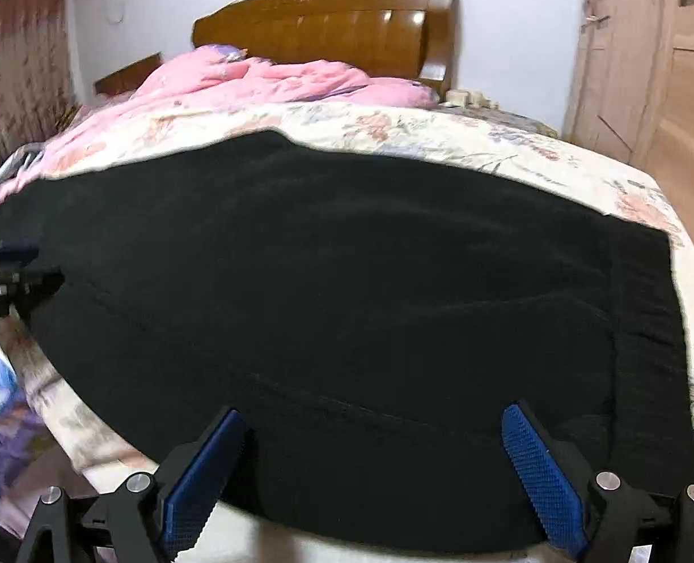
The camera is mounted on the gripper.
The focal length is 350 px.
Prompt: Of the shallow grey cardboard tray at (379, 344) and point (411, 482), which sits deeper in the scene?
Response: not in the image

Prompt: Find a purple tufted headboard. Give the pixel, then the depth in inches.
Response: no purple tufted headboard in this image

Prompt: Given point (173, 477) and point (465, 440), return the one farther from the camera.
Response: point (465, 440)

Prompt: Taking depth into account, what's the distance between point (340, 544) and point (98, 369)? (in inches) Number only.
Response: 6.2

